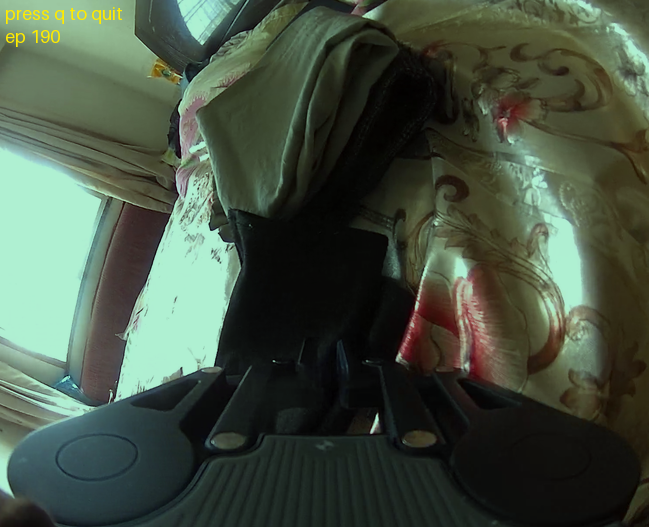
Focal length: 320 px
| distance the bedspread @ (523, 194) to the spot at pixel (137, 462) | 13.4 centimetres |
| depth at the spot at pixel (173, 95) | 185.2 centimetres |
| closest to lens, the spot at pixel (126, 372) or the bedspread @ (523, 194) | The bedspread @ (523, 194) |
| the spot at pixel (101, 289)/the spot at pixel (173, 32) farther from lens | The spot at pixel (101, 289) |
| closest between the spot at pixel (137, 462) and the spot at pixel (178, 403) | The spot at pixel (137, 462) |
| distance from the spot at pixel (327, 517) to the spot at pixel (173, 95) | 241.9 centimetres |
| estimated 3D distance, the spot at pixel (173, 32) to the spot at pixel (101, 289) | 172.6 centimetres |
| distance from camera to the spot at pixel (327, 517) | 3.7 centimetres |
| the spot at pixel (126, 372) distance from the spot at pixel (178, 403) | 128.4 centimetres |
